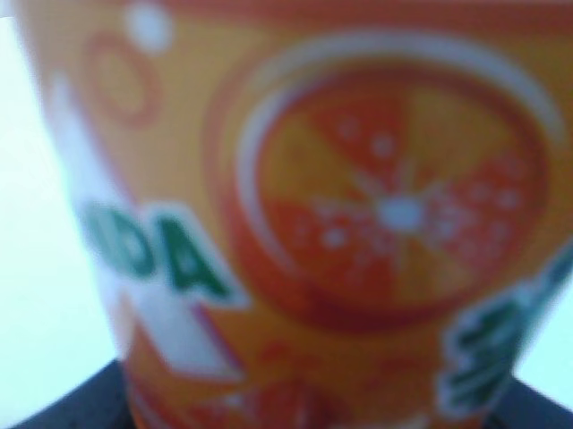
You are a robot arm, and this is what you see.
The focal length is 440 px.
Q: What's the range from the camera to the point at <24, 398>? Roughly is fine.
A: 16 cm
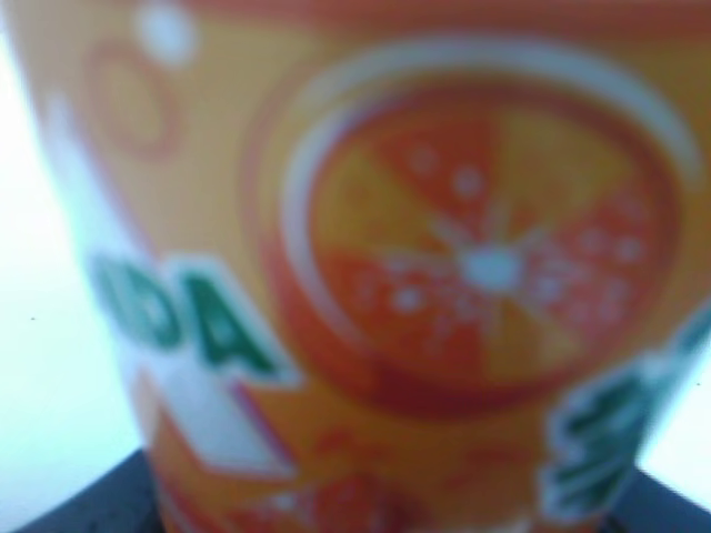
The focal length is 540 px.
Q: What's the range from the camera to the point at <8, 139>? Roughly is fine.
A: 33 cm
